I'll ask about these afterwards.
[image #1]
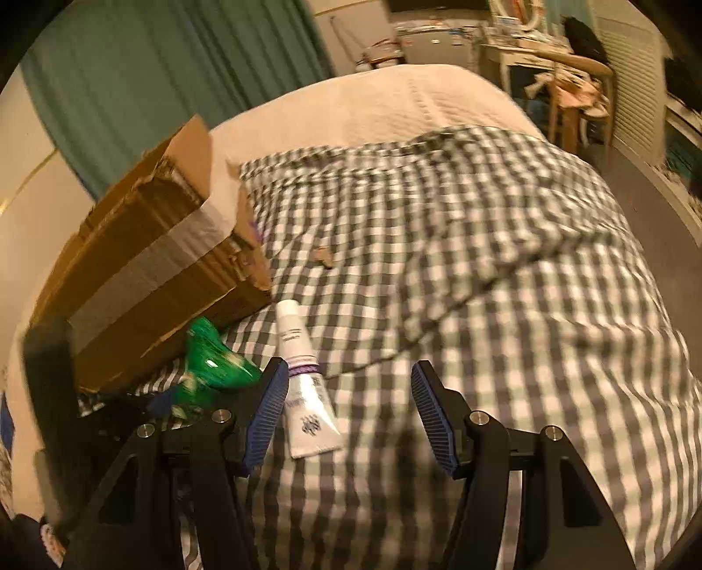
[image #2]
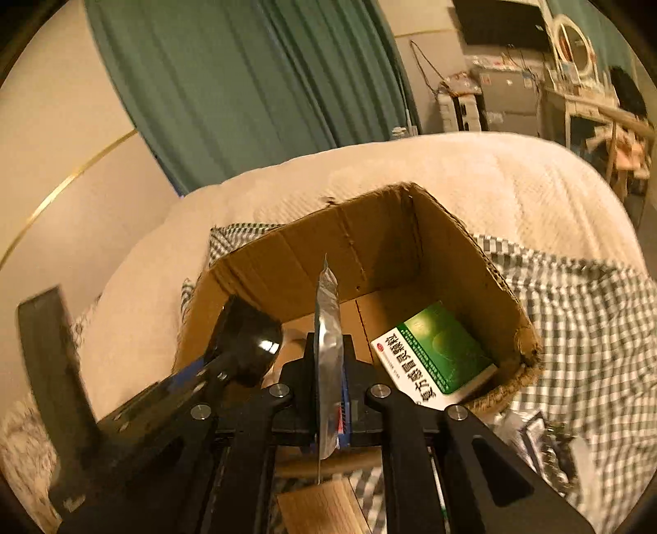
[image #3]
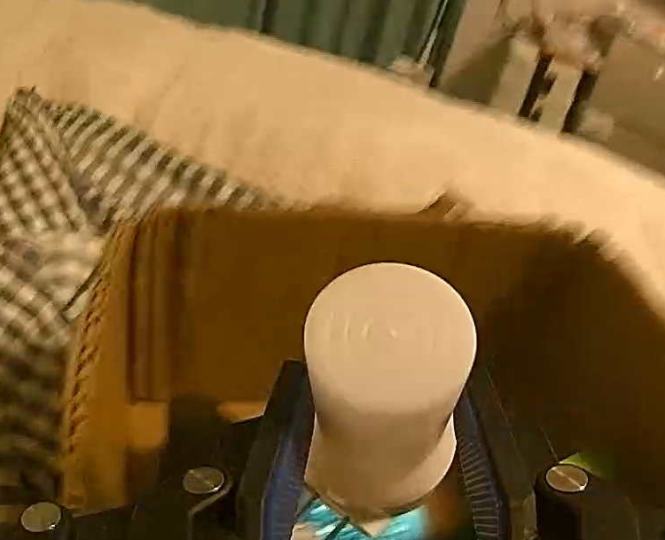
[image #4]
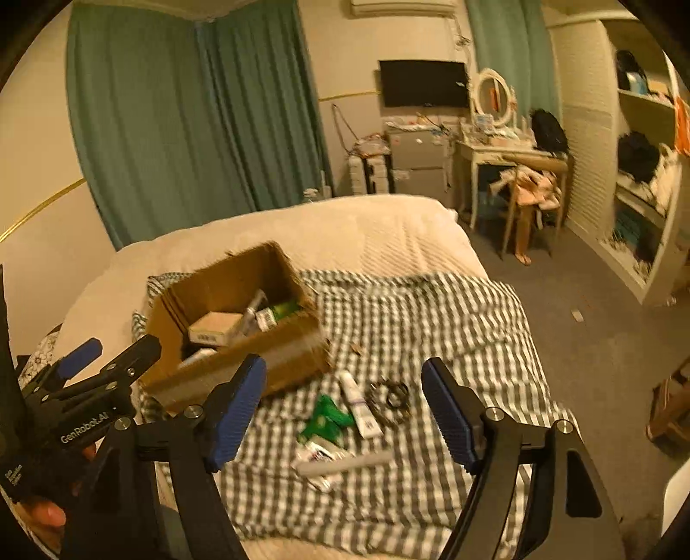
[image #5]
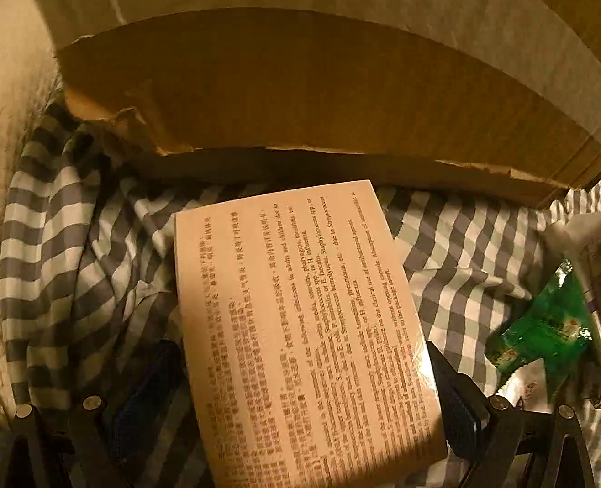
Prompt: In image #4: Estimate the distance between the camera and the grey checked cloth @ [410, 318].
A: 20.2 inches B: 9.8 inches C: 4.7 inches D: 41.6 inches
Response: A

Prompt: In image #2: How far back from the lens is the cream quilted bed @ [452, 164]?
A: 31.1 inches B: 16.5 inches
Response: B

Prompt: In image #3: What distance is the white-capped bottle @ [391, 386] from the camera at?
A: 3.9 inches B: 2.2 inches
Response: A

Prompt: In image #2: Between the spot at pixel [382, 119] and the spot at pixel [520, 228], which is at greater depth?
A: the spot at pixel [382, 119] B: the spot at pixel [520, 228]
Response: A

